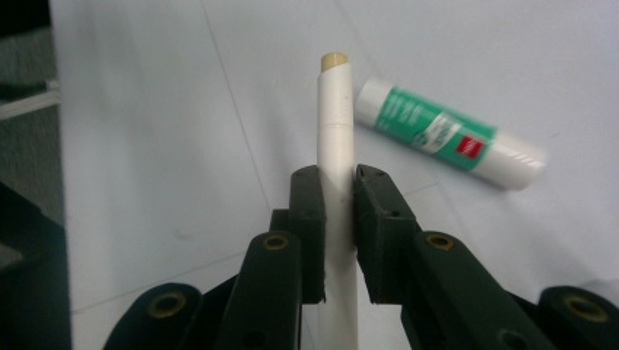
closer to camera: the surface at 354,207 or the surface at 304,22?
The surface at 354,207

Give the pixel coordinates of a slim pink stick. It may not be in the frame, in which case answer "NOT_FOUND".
NOT_FOUND

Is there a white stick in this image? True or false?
True

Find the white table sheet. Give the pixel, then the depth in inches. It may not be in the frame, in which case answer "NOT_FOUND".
146,146, 7.4 inches

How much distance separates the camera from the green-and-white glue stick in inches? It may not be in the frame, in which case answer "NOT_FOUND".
Approximately 6.3 inches

